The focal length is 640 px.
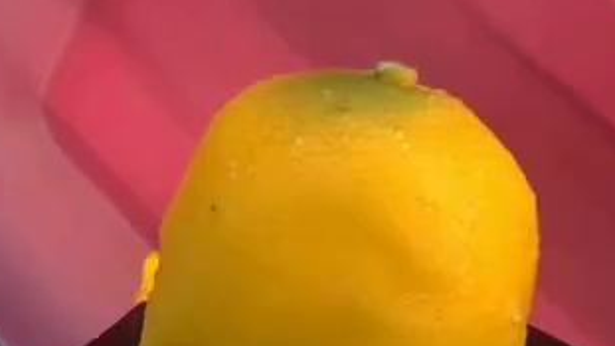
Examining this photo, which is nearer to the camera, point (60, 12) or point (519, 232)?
point (519, 232)

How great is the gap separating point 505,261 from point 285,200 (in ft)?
0.088

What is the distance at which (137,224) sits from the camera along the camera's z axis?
0.243 metres

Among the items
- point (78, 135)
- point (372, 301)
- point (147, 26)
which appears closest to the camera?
point (372, 301)

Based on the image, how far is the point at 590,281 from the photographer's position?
172 millimetres

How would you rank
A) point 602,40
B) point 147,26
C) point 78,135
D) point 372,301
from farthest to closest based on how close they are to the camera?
point 78,135
point 147,26
point 602,40
point 372,301

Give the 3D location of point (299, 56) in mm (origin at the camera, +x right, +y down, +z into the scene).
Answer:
(-3, -33, 188)

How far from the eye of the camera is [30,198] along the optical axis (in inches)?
9.13

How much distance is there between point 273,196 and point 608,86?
0.368 feet

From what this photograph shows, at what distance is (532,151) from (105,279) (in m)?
0.149

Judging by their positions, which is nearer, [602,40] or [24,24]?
[602,40]

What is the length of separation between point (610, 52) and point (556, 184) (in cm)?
3.4

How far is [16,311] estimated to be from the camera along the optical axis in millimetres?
205

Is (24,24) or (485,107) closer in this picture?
(485,107)

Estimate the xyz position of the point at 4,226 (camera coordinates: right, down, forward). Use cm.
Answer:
(-10.7, 1.9, 22.1)

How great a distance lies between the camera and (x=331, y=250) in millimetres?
70

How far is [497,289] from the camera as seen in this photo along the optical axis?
0.243 feet

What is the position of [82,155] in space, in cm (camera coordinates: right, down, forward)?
(-8.7, -0.7, 24.4)

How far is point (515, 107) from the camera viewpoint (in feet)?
0.544

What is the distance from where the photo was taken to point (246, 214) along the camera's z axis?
0.238 feet

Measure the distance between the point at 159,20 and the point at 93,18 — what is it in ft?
0.092

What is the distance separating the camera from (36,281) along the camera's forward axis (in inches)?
8.45

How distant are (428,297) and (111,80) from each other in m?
0.183
